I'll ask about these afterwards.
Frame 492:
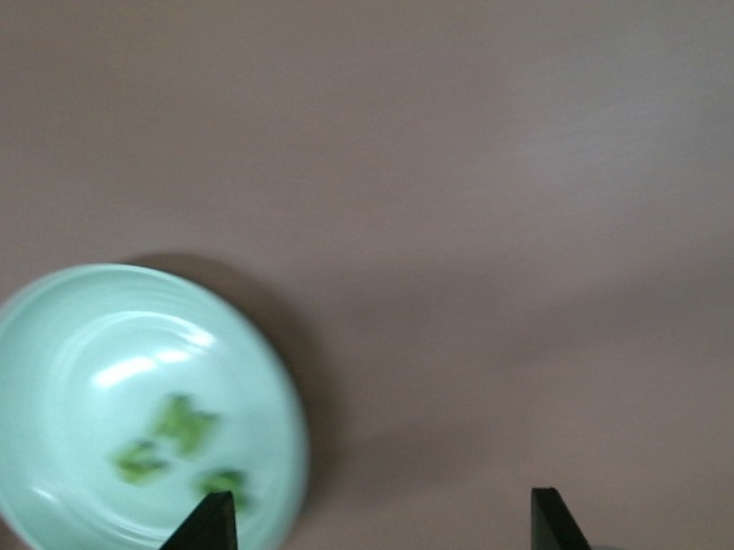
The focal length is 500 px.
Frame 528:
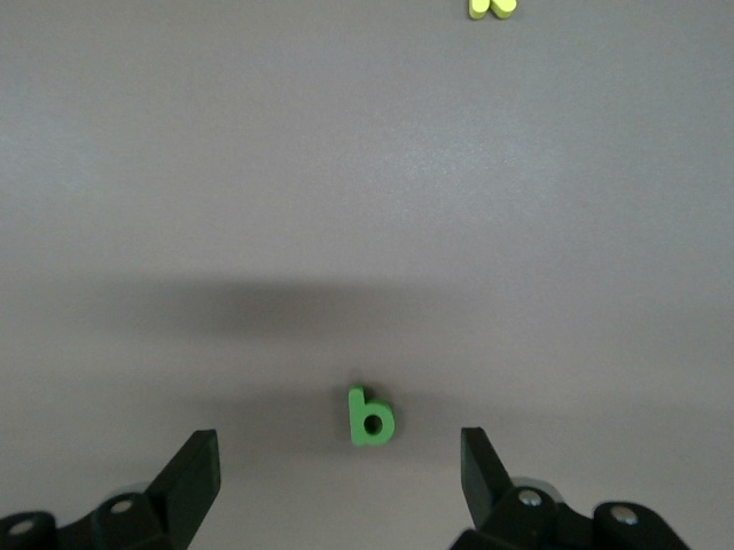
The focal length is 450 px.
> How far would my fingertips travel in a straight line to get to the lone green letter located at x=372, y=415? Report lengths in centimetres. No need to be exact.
8 centimetres.
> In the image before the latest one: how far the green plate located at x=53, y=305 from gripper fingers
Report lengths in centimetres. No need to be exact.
24 centimetres.
